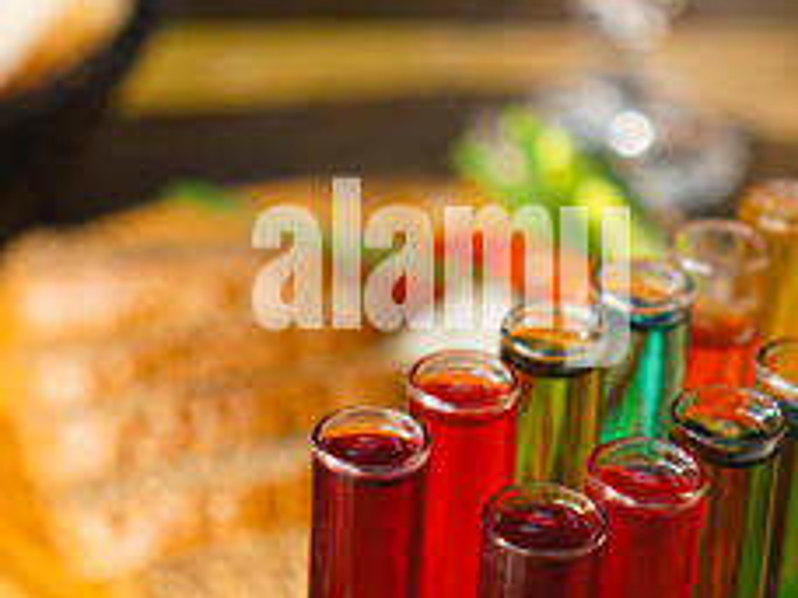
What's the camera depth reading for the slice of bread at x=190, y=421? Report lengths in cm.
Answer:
about 87.2 cm
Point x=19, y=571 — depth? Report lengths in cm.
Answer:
about 81.2 cm
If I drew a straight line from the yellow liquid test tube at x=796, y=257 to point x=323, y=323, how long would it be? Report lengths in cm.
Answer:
about 30.1 cm
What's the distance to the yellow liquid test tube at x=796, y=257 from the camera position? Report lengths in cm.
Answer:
about 66.1 cm
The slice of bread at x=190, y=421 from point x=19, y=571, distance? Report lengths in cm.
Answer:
about 8.2 cm
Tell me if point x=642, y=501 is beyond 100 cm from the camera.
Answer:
no
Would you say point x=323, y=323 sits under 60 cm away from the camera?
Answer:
no
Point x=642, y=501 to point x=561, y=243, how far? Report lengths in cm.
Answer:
about 35.3 cm
